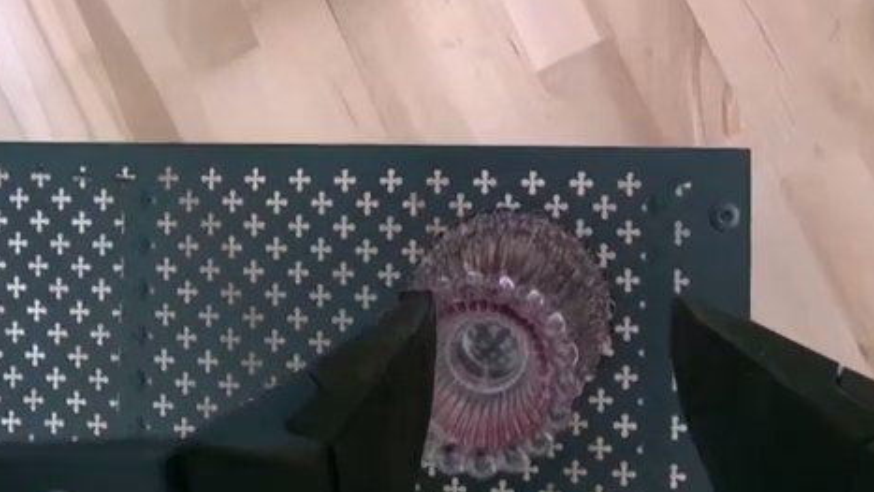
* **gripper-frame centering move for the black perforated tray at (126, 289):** 14.3 cm to the left; 4.0 cm down
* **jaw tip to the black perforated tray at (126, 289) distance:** 17.6 cm
